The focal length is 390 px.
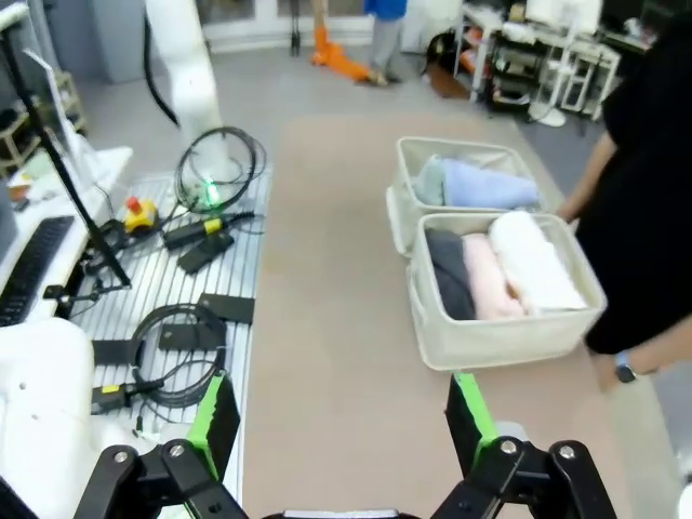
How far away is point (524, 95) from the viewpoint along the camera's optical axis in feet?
9.29

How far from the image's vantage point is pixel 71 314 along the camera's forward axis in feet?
2.64

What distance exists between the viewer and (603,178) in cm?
68.4

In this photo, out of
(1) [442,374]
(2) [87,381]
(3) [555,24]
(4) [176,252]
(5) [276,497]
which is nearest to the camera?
(2) [87,381]

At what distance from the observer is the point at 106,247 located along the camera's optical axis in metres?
0.68

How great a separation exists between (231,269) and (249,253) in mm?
64

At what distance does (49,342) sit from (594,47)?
369.4cm

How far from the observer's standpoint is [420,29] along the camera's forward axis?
11.053ft

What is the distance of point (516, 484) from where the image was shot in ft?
0.26

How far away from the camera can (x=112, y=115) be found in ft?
9.69

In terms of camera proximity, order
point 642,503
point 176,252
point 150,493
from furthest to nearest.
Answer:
point 642,503
point 176,252
point 150,493

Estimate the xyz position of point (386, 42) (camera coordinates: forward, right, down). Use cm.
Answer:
(275.3, 31.7, -177.9)

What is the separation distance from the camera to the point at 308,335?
2.115 ft

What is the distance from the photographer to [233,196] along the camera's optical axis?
1.06m

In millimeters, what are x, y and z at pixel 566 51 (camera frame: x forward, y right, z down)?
(2384, 1698, -1676)

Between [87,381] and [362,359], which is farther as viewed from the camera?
[362,359]

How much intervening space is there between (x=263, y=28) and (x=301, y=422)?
163.67 inches

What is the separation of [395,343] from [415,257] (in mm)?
145

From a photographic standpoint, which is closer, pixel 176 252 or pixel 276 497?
pixel 276 497

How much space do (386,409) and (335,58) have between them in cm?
339.8

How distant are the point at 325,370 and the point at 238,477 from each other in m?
0.26

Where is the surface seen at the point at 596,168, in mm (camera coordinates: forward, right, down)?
(713, 540, -216)

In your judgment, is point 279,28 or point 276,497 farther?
point 279,28
